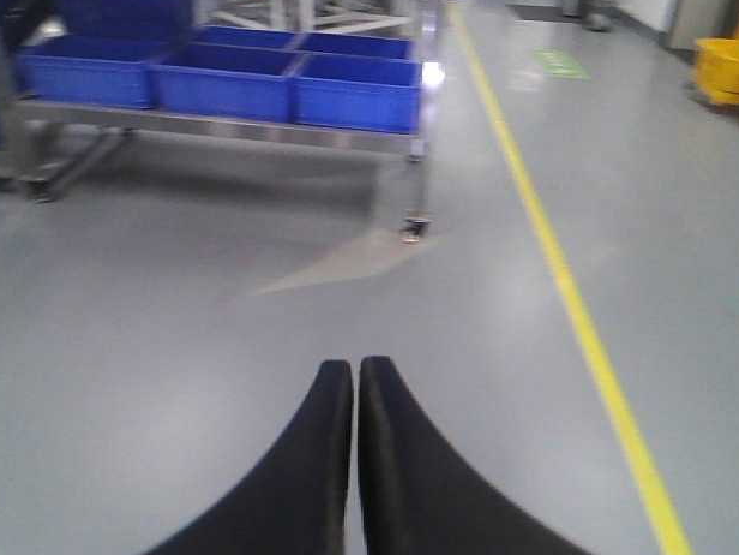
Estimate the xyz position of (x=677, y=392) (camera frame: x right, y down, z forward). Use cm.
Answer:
(81.6, 30.3, 162.1)

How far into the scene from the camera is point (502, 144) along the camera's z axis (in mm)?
3006

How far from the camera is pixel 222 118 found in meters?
2.00

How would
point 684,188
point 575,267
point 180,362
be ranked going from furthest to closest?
point 684,188, point 575,267, point 180,362

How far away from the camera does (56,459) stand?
131.0 cm

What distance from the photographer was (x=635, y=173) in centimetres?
282.3

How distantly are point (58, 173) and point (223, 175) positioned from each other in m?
0.83

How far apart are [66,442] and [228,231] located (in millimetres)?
721

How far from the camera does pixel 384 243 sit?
178.4 cm

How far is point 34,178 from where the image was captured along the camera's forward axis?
2.20m

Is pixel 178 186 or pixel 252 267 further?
pixel 178 186

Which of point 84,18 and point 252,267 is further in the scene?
point 84,18

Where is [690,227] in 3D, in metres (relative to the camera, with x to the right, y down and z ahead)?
(1.281, -0.201, 2.411)

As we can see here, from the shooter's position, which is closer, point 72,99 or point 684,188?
point 72,99

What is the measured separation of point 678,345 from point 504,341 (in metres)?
0.67

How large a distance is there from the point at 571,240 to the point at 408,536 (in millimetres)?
2324

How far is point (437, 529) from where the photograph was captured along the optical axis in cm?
6.5

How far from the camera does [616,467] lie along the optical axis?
1.40 m

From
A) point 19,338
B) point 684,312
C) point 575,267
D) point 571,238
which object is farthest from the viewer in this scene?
point 571,238

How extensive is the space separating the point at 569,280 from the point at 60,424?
61.67 inches

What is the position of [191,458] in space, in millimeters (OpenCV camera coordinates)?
(-330, 334, 1115)

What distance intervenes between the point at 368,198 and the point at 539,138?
148.9cm

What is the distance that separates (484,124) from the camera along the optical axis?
3.23m
